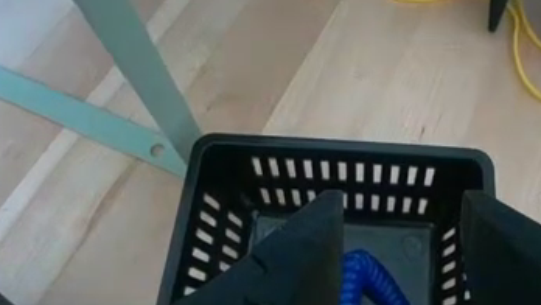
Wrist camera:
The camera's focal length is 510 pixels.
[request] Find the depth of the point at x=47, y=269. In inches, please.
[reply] approx. 9.7 in
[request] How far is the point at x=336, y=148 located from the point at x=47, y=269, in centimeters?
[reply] approx. 14.6 cm
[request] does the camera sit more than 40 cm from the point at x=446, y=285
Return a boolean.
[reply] false
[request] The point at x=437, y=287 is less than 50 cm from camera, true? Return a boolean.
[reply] true
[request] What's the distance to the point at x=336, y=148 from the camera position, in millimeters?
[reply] approx. 188 mm
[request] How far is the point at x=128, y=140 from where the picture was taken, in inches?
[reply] approx. 10.5 in
